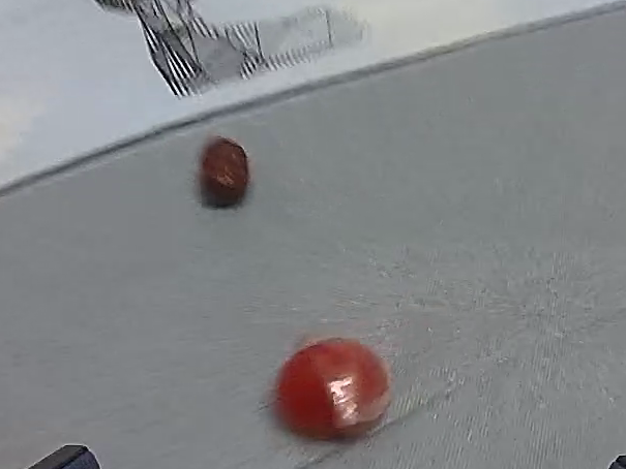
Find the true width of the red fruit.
3.4 cm
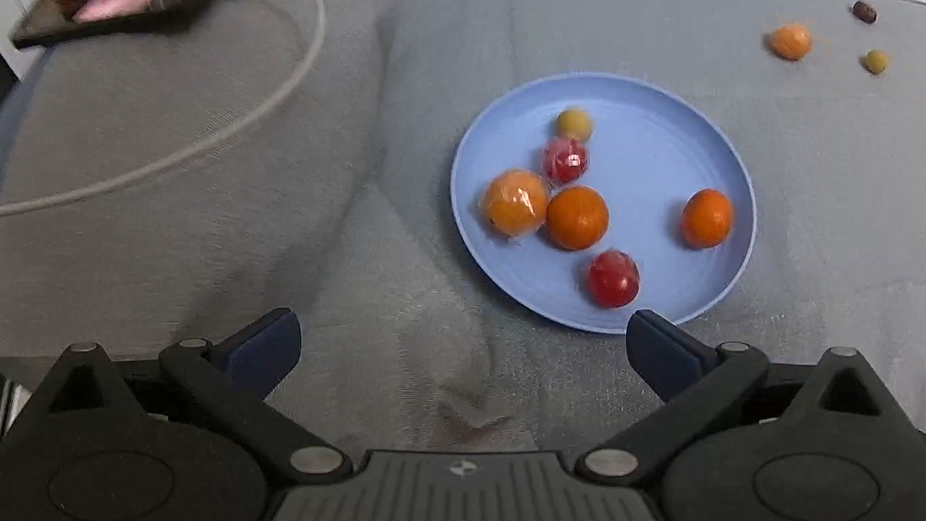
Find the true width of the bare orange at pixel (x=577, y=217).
3.9 cm
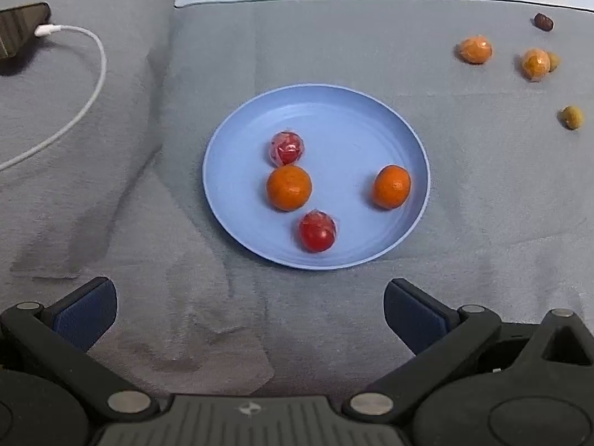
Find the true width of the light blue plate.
19.8 cm
